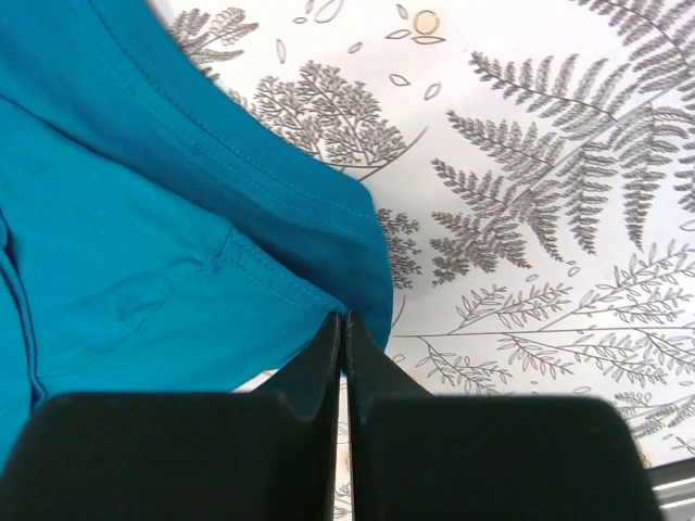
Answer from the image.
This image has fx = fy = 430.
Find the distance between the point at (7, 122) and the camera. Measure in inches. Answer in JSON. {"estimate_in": 6.3}
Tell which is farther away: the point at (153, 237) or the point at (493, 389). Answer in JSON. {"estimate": "point at (493, 389)"}
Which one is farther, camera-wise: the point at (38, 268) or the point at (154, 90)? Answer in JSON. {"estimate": "point at (38, 268)"}
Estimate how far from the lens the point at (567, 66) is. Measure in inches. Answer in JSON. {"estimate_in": 5.6}
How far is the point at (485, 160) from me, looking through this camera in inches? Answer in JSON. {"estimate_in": 6.2}
